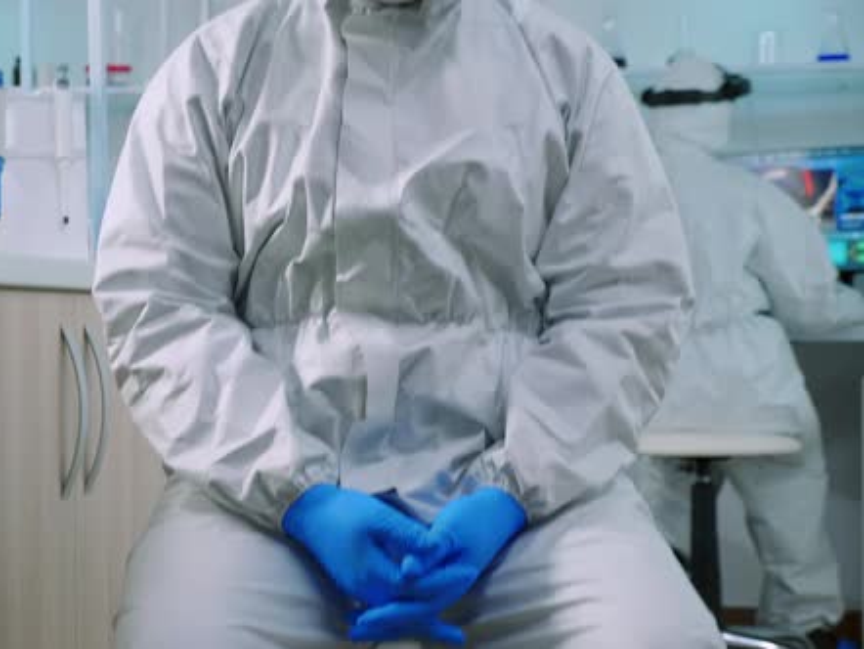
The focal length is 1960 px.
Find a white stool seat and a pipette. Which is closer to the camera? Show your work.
White stool seat: pixel (716, 444), depth ≈ 349.8 cm
Pipette: pixel (63, 137), depth ≈ 307.5 cm
Comparison: 307.5 < 349.8
Closer to the camera: pipette
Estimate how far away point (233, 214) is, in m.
2.236
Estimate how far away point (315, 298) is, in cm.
220.0
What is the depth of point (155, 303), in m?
2.163
